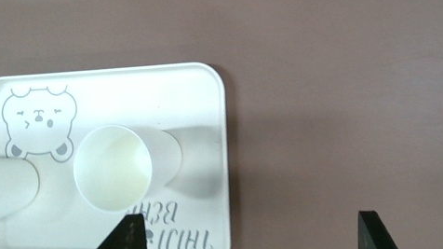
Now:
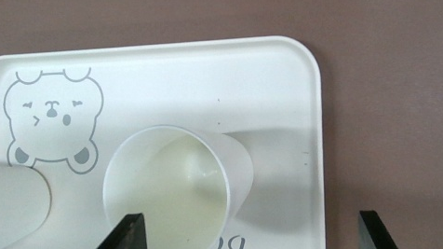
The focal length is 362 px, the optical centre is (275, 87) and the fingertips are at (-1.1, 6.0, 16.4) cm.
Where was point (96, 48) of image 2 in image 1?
[71, 71]
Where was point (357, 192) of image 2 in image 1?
[251, 169]
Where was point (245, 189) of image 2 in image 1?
[173, 167]
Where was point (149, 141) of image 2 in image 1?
[104, 136]
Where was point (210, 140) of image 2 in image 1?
[145, 134]
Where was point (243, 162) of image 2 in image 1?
[173, 150]
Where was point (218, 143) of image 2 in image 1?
[151, 137]
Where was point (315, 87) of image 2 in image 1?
[221, 97]
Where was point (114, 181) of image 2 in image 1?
[80, 167]
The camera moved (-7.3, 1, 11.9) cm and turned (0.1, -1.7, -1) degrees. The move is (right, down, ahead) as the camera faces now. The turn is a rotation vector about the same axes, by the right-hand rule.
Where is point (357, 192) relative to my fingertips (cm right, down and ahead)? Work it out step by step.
Match in image 1: (251, 169)
Lens distortion: small
Without the rotation = (251, 169) rotated by (-0.1, 1.7, 1) degrees = (260, 169)
Disparity in x = 260 - 357 = -97 px
Pixels from centre = 260 - 275 = -15 px
Depth = (focal length * move right - pixels from centre * move ahead) / disparity = (362 * (-7.3) - (-15) * 11.9) / (-97) = (-2642.6 - (-178.5)) / (-97) = -2464.1 / (-97) = 25.4 cm
Right of the camera = (x - centre x) * depth / focal length = (357 - 275) * 25.4 / 362 = 5.8 cm
Down from the camera = (y - centre y) * depth / focal length = (192 - 87) * 25.4 / 362 = 7.4 cm
From the fingertips = (right, down, depth) - fingertips = (5.8, 7.4, 25.4) - (-1.1, 6.0, 16.4) = (6.9, 1.4, 9.0) cm
Between the fingers? no
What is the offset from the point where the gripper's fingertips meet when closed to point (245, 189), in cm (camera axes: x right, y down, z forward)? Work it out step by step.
Match in image 1: (173, 167)
Lens distortion: small
Without the rotation = (173, 167) rotated by (-0.1, 1.7, 1) degrees = (183, 165)
Disparity in x = 183 - 245 = -62 px
Pixels from centre = 183 - 275 = -92 px
Depth = (focal length * move right - pixels from centre * move ahead) / disparity = (362 * (-7.3) - (-92) * 11.9) / (-62) = (-2642.6 - (-1094.8)) / (-62) = -1547.8 / (-62) = 25.0 cm
Right of the camera = (x - centre x) * depth / focal length = (245 - 275) * 25.0 / 362 = -2.1 cm
Down from the camera = (y - centre y) * depth / focal length = (189 - 87) * 25.0 / 362 = 7.0 cm
From the fingertips = (right, down, depth) - fingertips = (-2.1, 7.0, 25.0) - (-1.1, 6.0, 16.4) = (-1.0, 1.0, 8.6) cm
Between the fingers? no
